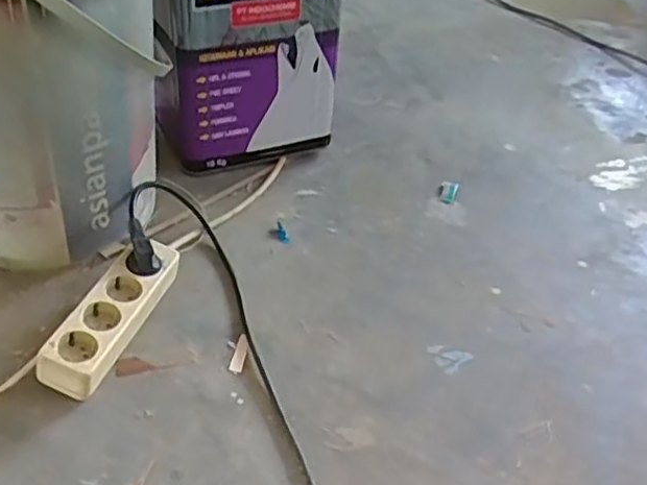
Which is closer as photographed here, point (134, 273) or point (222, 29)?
point (134, 273)

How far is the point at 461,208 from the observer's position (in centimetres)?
96.9

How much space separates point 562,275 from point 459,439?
30.2 centimetres

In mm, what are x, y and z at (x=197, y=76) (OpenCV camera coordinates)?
(-159, -210, 873)

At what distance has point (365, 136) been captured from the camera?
42.76 inches

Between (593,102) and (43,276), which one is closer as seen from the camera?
(43,276)

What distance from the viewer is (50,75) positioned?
2.111 feet

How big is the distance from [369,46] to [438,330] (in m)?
0.733

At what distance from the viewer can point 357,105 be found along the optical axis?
115.2 centimetres

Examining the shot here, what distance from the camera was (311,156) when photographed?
1039 mm

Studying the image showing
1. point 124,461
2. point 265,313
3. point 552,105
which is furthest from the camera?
point 552,105

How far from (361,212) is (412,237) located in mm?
84

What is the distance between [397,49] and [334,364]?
0.809m

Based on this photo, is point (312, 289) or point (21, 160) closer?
point (21, 160)

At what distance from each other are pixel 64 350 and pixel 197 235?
0.256 meters

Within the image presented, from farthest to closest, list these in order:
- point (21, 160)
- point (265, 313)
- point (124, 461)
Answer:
point (265, 313), point (21, 160), point (124, 461)

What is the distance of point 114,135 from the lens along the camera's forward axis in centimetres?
73.6

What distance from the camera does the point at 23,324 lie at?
718 mm

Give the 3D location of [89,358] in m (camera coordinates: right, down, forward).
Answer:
(-0.227, 0.112, 0.664)

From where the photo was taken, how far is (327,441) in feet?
2.130

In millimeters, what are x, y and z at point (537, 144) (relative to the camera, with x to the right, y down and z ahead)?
(336, -154, 1102)

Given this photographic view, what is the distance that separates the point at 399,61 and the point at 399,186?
0.405 meters

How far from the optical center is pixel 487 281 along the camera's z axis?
2.785 feet
